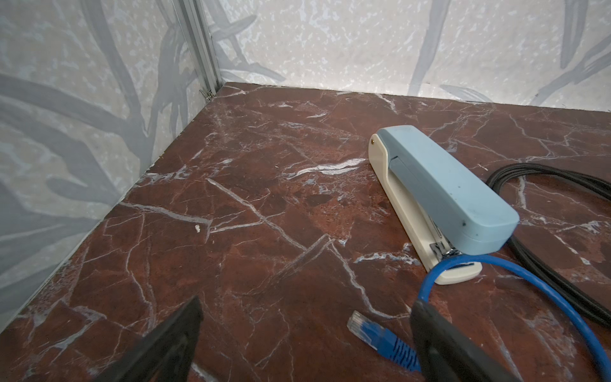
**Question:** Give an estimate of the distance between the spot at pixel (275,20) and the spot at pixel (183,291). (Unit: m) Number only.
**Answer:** 0.395

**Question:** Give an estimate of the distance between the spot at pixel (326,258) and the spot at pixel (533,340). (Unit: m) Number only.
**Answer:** 0.150

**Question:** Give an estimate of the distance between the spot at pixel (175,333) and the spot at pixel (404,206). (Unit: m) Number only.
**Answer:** 0.190

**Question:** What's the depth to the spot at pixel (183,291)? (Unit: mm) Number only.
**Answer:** 170

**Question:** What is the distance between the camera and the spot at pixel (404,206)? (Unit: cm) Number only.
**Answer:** 20.1

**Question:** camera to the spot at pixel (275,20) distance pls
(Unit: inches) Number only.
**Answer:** 14.2

